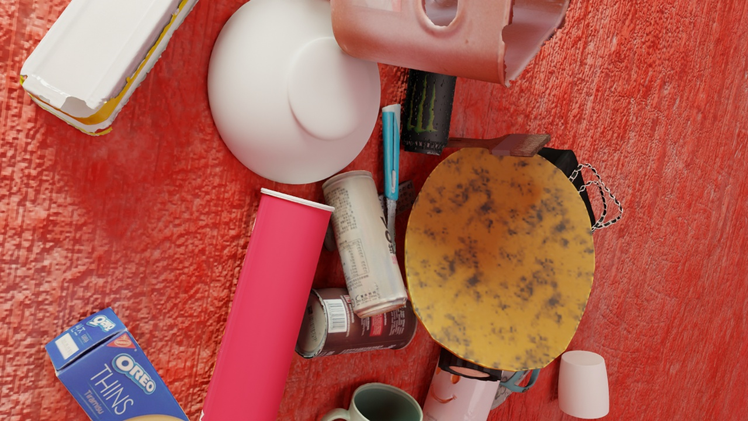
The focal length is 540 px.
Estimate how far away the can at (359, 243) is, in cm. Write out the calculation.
Edges: (342, 173), (382, 313)
Actual size ≈ 14.2 cm
Apparent size = √((382 - 342)² + (313 - 173)²) = 146 px
Distance = focal length × actual size / apparent size = 540 × 14.2 / 146 = 52.5 cm
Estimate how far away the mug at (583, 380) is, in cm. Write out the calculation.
Edges: (583, 350), (583, 419)
Actual size ≈ 11.8 cm
Apparent size = 419 - 350 = 69 px
Distance = focal length × actual size / apparent size = 540 × 11.8 / 69 = 92.3 cm
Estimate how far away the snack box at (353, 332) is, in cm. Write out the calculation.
Edges: (300, 326), (417, 321)
Actual size ≈ 12.3 cm
Apparent size = √((417 - 300)² + (326 - 321)²) = 117 px
Distance = focal length × actual size / apparent size = 540 × 12.3 / 117 = 56.8 cm
